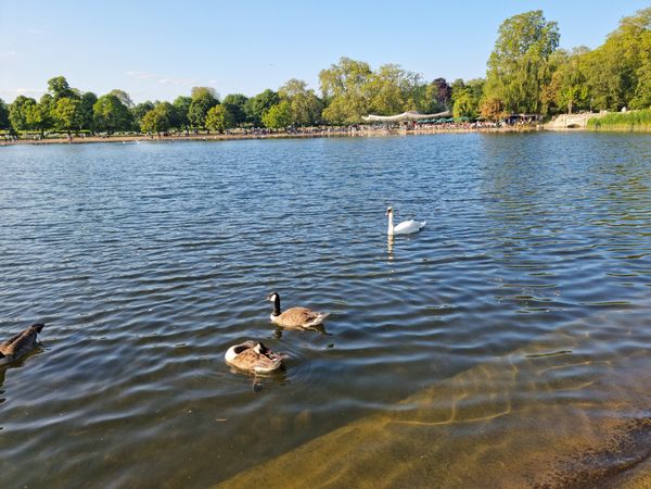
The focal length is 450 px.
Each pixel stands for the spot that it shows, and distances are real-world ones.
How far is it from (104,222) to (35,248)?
4153 mm

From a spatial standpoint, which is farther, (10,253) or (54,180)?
(54,180)

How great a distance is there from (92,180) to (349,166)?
72.9ft

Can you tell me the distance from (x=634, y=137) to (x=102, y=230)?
58.7m

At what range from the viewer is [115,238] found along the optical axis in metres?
17.3

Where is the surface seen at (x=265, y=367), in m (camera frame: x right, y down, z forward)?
(-0.99, 2.02, 7.42)

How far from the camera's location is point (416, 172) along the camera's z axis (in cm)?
3609

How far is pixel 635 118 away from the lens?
6581 cm

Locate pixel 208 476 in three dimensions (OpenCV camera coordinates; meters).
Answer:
(-1.39, 2.77, 5.41)

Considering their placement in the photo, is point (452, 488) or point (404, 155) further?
point (404, 155)

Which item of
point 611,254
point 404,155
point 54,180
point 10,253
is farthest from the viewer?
point 404,155

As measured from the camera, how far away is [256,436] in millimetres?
6070

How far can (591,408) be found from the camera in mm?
6227

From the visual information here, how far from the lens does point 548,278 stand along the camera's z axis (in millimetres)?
11320

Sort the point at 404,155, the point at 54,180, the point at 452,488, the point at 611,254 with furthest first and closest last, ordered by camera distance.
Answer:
the point at 404,155, the point at 54,180, the point at 611,254, the point at 452,488

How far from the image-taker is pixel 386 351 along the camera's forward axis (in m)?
8.12

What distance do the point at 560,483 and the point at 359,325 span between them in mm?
4792

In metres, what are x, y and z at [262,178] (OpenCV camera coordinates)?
(-4.93, -5.09, 35.16)

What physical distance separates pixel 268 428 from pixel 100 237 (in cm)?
1409

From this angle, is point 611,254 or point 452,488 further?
point 611,254

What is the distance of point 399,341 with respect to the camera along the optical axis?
8.45 metres

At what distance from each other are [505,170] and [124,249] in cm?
2774

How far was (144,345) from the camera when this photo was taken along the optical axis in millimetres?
8828
